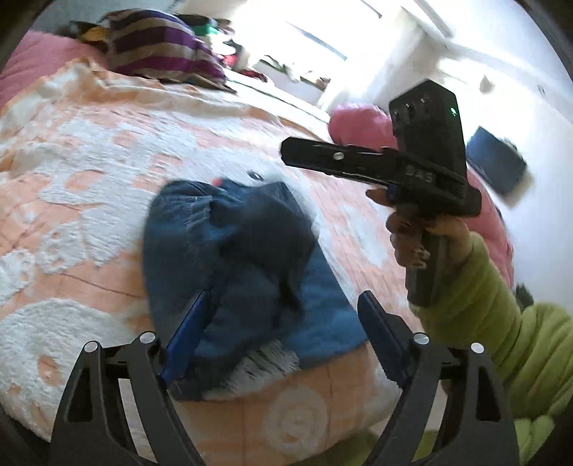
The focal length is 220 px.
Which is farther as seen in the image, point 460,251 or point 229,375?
point 460,251

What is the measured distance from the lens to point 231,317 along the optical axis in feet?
0.451

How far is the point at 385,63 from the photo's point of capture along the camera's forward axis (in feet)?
6.863

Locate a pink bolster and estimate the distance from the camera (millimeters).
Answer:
(358, 122), 785 millimeters

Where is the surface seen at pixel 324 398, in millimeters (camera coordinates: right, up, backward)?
(35, -139, -150)

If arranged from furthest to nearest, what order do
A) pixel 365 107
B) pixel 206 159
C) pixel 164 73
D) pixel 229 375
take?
1. pixel 365 107
2. pixel 164 73
3. pixel 206 159
4. pixel 229 375

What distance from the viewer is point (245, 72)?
77.70 inches

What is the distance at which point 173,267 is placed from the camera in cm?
14.6

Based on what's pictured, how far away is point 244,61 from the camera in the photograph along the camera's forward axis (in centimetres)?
189.2

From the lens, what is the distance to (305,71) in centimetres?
249.8

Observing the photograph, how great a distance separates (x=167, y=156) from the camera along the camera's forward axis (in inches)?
11.43

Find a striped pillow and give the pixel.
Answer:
[161,54]

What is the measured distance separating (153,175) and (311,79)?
3.072 m

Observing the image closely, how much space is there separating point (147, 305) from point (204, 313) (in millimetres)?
73

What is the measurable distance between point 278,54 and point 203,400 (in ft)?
10.719

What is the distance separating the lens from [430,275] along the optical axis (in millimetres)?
174

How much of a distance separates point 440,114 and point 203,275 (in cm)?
21.8

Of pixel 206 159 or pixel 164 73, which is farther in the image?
pixel 164 73

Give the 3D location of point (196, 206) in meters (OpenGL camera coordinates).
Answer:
(-0.076, 0.026, -0.178)
